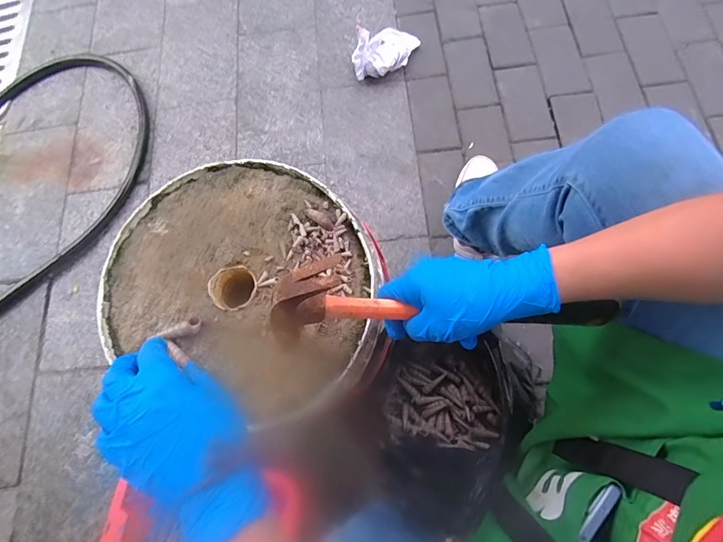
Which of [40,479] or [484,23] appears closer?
[40,479]

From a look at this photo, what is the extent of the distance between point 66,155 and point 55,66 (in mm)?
245

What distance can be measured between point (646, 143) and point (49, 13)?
4.245 ft

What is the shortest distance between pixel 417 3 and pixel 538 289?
2.761ft

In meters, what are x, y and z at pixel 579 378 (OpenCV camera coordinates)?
(0.258, 0.127, 0.480)

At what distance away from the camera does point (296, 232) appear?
0.448m

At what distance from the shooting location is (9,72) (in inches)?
38.04

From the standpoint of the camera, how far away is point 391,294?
0.367 metres

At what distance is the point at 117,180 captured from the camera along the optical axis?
0.867 metres

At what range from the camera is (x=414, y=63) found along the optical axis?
87.8cm

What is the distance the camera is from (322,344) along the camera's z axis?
0.412m

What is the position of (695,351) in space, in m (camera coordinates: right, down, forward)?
(0.304, 0.074, 0.369)

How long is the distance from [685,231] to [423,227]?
519 mm

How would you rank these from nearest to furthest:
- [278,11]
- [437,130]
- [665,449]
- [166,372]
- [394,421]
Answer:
1. [166,372]
2. [665,449]
3. [394,421]
4. [437,130]
5. [278,11]

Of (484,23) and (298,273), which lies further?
(484,23)

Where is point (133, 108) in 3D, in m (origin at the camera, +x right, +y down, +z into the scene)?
(-0.508, -0.361, 0.903)

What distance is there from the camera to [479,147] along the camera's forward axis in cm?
83.9

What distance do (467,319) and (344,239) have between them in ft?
0.556

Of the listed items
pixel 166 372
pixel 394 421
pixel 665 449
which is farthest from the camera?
pixel 394 421

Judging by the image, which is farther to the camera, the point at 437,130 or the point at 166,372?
the point at 437,130

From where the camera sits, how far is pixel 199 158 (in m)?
0.873

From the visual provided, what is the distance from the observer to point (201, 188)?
46.7 centimetres

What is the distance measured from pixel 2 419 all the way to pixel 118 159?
550 mm
